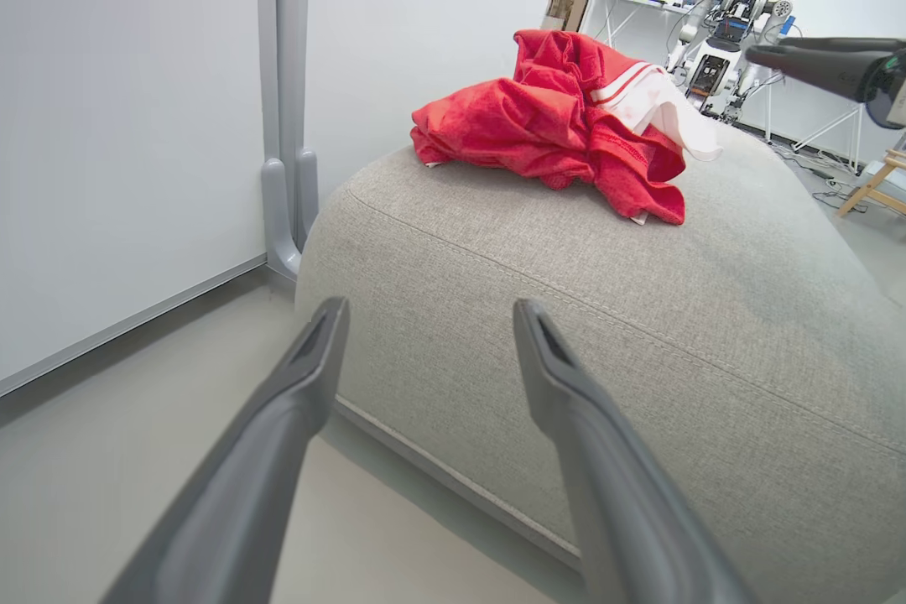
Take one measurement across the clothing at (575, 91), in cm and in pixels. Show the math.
True span ≈ 12.9 cm
Endpoints: (551, 187), (590, 38)
Apparent span = √((590 - 551)² + (187 - 38)²) = 154 px
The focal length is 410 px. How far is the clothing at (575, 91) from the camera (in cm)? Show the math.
Distance from the camera = focal length × true span / apparent span = 410 × 12.9 / 154 = 34.3 cm
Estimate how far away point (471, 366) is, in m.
0.323
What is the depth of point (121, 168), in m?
0.434
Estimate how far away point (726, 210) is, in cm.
39.5
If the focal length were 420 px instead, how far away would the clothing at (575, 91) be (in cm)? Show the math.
Distance from the camera = focal length × true span / apparent span = 420 × 12.9 / 154 = 35.2 cm
